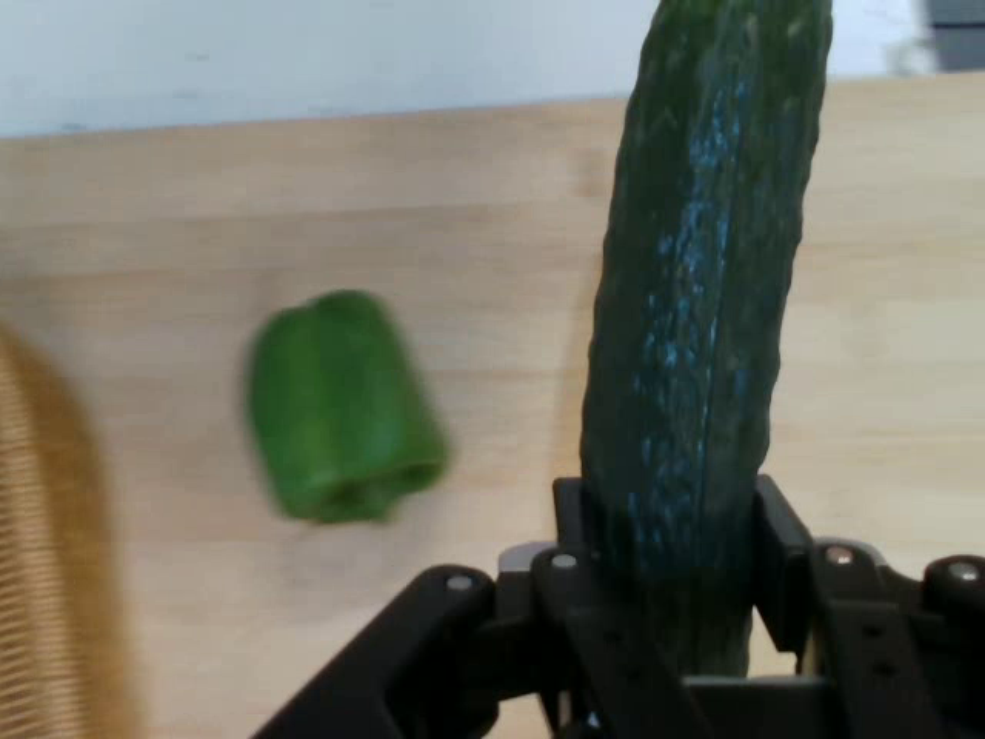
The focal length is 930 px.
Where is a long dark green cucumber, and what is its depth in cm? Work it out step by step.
Pixel: (713, 168)
Endpoints: (594, 314), (777, 339)
Apparent size = sqrt((777 - 594)^2 + (339 - 314)^2) = 185 px
Actual size: about 3.1 cm
Depth = focal length * actual size / apparent size = 930 * 3.1 / 185 = 15.6 cm
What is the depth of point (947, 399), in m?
0.34
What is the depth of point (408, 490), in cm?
36.6
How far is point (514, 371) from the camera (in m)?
0.38
